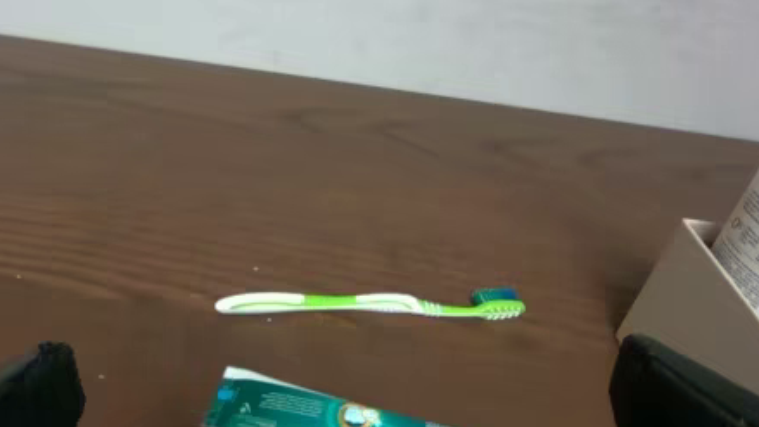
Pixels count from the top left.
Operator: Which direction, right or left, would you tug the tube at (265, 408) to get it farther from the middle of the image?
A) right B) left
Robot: B
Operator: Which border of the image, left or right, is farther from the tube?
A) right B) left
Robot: A
